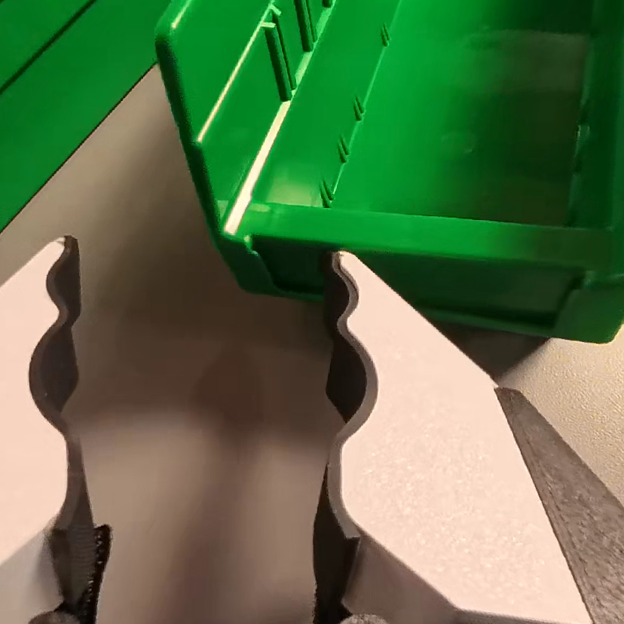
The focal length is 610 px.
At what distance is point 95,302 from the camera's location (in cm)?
22.3

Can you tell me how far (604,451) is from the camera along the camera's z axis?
16.9cm

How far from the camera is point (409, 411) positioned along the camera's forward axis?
0.09 metres

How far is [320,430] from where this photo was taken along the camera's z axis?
182 mm

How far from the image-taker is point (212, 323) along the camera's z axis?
0.21 meters

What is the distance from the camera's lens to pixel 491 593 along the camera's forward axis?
0.07 meters

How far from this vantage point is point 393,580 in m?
0.07

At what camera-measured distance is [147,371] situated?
202 mm
